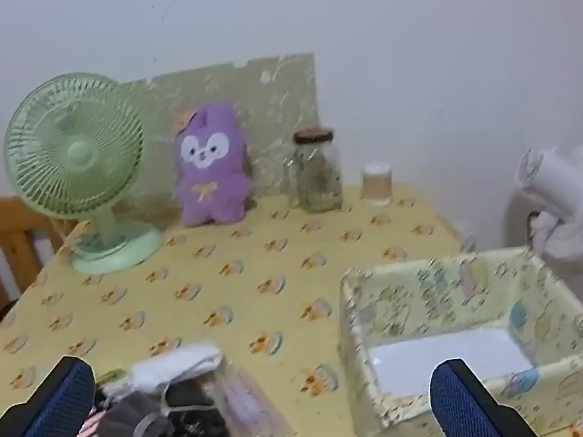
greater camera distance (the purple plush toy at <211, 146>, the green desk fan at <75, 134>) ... the purple plush toy
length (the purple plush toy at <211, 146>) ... 8.9 in
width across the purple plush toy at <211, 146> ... 5.0 in
